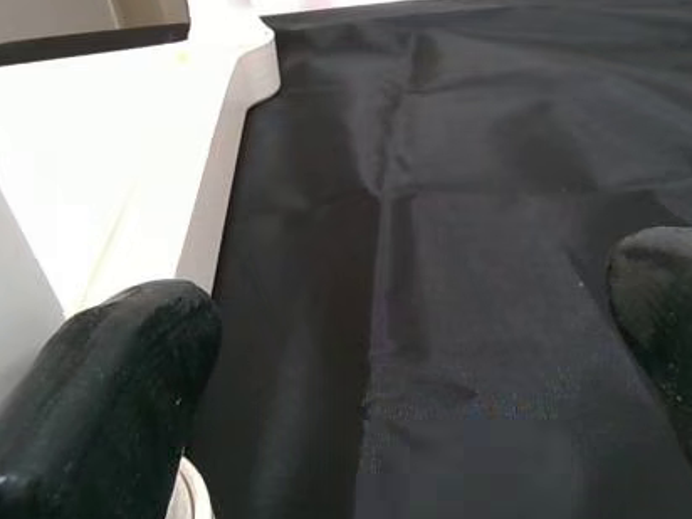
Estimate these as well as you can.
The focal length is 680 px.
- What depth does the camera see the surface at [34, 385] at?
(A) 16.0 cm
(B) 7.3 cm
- (B) 7.3 cm
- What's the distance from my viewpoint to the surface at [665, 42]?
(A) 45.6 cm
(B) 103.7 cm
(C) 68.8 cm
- (A) 45.6 cm
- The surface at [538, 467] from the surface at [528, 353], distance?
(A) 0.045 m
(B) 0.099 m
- (A) 0.045 m
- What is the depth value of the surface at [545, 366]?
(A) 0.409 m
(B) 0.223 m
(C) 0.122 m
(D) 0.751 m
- (B) 0.223 m
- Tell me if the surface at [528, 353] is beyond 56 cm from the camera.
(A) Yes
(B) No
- (B) No
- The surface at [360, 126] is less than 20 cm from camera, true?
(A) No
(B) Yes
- (A) No
